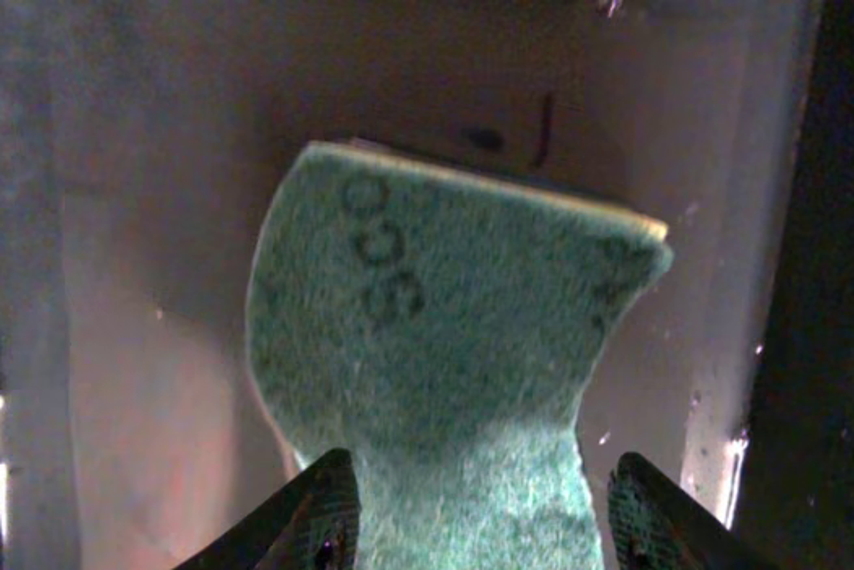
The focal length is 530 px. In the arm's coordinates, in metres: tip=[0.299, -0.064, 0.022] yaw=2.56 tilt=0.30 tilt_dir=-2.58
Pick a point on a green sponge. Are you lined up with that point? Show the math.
Green sponge: at (447, 340)
Spot straight below the gripper: (472, 454)
Offset right in the image ≈ -0.005 m
Offset up in the image ≈ 0.023 m
Image right, in the arm's axes = (cos(yaw), sin(yaw)) = (cos(2.56), sin(2.56)) = (-0.836, 0.549)
Image up, in the arm's axes = (-sin(yaw), cos(yaw)) = (-0.549, -0.836)
Move = offset right * image right + offset up * image up = -0.005 * (-0.836, 0.549) + 0.023 * (-0.549, -0.836) = (-0.008, -0.022) m
Target = tip + move = (0.299, -0.064) + (-0.008, -0.022) = (0.291, -0.086) m
Length of the move = sqrt((-0.008)^2 + (-0.022)^2) = 0.023 m
Lined up (within 0.02 m)? 0.023 >= 0.02, so no
